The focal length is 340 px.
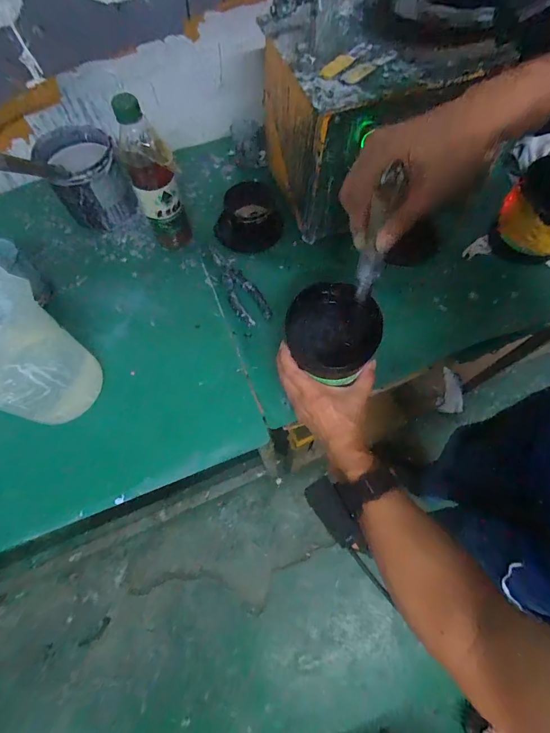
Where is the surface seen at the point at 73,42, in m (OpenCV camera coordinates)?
(-0.327, -0.526, 0.552)

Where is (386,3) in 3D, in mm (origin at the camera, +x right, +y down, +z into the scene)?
(136, -442, 414)

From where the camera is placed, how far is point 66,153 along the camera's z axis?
58.8cm

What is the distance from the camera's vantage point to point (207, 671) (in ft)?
3.449

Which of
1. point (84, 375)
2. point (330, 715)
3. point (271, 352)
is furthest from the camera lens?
point (330, 715)

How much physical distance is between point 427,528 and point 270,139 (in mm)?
682

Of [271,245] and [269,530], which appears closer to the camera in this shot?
[271,245]

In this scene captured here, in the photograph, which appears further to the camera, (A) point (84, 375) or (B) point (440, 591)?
(A) point (84, 375)

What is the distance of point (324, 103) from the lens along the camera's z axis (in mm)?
414

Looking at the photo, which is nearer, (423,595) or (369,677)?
(423,595)

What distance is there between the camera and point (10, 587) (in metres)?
1.015

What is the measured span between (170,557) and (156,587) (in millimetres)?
95

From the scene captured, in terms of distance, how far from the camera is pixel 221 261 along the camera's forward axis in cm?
60.5

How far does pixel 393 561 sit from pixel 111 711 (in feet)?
4.006

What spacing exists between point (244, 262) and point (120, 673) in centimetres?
127.5

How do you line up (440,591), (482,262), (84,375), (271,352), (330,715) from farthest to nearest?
(330,715) > (482,262) > (271,352) > (84,375) > (440,591)

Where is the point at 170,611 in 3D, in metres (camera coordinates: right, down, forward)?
(-0.337, 0.789, 1.093)

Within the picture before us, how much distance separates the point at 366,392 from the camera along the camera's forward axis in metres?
0.433

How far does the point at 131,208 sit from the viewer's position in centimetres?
60.9

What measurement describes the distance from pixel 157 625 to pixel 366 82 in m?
1.444

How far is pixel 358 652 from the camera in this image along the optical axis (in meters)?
1.020

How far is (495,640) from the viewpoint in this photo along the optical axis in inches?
10.64

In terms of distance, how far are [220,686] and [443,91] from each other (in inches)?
59.26
